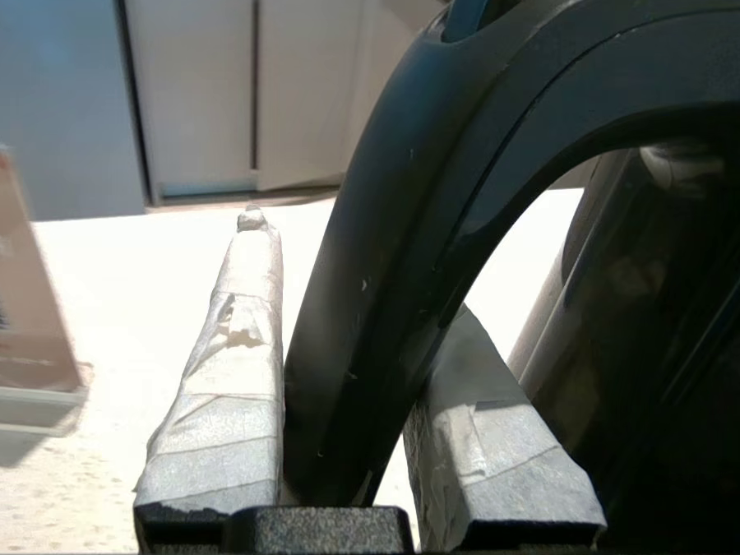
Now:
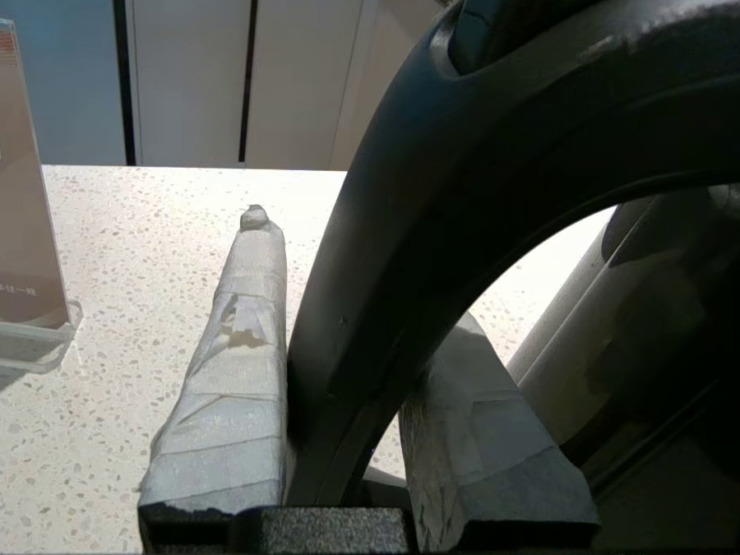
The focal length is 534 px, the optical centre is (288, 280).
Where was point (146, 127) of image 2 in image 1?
[159, 144]
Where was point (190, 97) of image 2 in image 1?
[199, 106]
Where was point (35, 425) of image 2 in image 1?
[56, 490]
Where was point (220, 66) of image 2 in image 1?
[227, 73]
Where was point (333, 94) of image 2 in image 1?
[341, 93]
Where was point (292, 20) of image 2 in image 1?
[295, 23]
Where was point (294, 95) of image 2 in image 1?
[302, 97]
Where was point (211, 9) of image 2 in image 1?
[214, 18]
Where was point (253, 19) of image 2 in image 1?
[256, 25]
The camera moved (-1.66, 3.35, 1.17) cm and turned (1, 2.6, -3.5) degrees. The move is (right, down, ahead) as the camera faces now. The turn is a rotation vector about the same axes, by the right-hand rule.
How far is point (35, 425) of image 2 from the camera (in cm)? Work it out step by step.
In image 1: (56, 490)
Lens distortion: small
Without the rotation = (56, 490) rotated by (-1, -2.6, 3.5) degrees = (12, 490)
Shift in y = 490 - 425 = 65 px
Pixels from centre = 490 - 280 = 210 px
Depth = (focal length · move down - pixels from centre · move ahead) / shift = (534 · 3.35 - 210 · 1.17) / 65 = (1788.9 - 245.7) / 65 = 1543.2 / 65 = 23.7 cm
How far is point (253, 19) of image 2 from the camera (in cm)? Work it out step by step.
In image 1: (256, 25)
Lens distortion: small
Without the rotation = (256, 25) rotated by (-1, -2.6, 3.5) degrees = (247, 33)
Shift in y = 33 - 19 = 14 px
Pixels from centre = 33 - 280 = -247 px
Depth = (focal length · move down - pixels from centre · move ahead) / shift = (534 · 3.35 - (-247) · 1.17) / 14 = (1788.9 - (-288.99)) / 14 = 2077.89 / 14 = 148.4 cm
